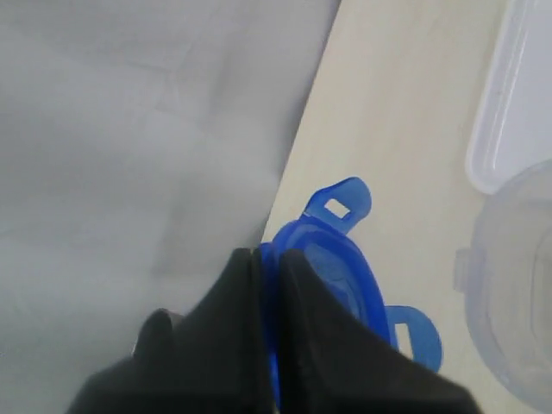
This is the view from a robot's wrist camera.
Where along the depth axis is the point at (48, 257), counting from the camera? The range from the camera to the point at (48, 257) is 43cm.
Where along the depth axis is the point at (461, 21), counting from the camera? The range from the camera to the point at (461, 21) is 40cm.
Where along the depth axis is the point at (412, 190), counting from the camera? The range from the camera to the point at (412, 190) is 38cm.
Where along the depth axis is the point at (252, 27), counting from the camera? The range from the camera to the point at (252, 27) is 52cm.
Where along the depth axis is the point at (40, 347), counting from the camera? The range from the camera to the point at (40, 347) is 43cm.
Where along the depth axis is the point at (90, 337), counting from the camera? The range from the camera to the point at (90, 337) is 45cm.
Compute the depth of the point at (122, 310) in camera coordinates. The point at (122, 310) has a depth from the camera of 47cm.
